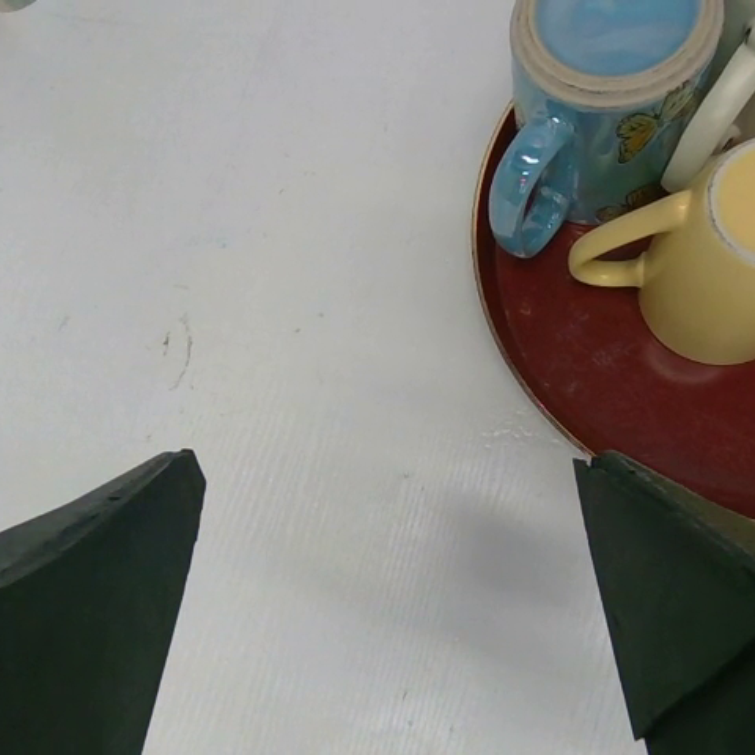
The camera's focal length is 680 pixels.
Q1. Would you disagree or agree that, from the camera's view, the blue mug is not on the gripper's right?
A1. disagree

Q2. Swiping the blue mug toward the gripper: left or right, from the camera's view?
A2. left

